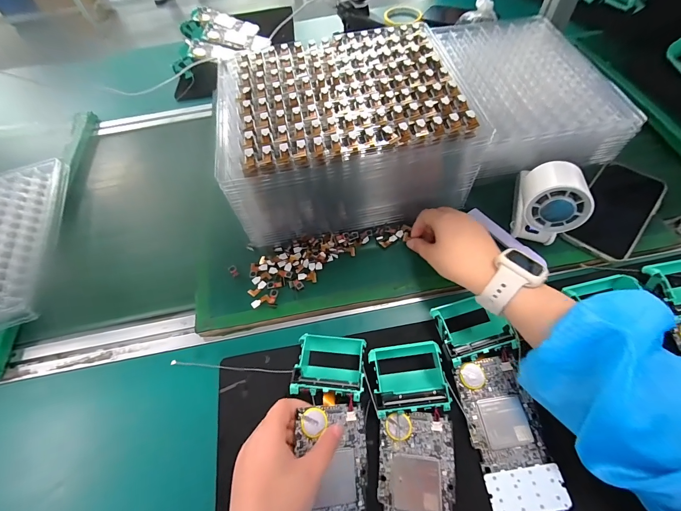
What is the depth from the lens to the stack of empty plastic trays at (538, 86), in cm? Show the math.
Edges: (433, 30), (645, 121)
Actual size parallel to the image plane ≈ 36.1 cm
Size in the image = √((645 - 433)² + (121 - 30)²) = 231 px
Focal length ≈ 310 px
Depth = focal length · actual size / size in the image = 310 · 36.1 / 231 = 48.4 cm
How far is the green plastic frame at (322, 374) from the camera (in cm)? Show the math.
Edges: (293, 368), (364, 369)
Actual size parallel to the image plane ≈ 7.5 cm
Size in the image = √((364 - 293)² + (369 - 368)²) = 71 px
Depth = focal length · actual size / size in the image = 310 · 7.5 / 71 = 32.7 cm
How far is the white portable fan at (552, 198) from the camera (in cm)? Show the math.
Edges: (550, 161), (550, 244)
Actual size parallel to the image plane ≈ 9.7 cm
Size in the image = 244 - 161 = 83 px
Depth = focal length · actual size / size in the image = 310 · 9.7 / 83 = 36.2 cm
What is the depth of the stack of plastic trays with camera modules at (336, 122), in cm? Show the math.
Edges: (215, 173), (489, 124)
Actual size parallel to the image plane ≈ 36.7 cm
Size in the image = √((489 - 215)² + (173 - 124)²) = 278 px
Depth = focal length · actual size / size in the image = 310 · 36.7 / 278 = 40.9 cm
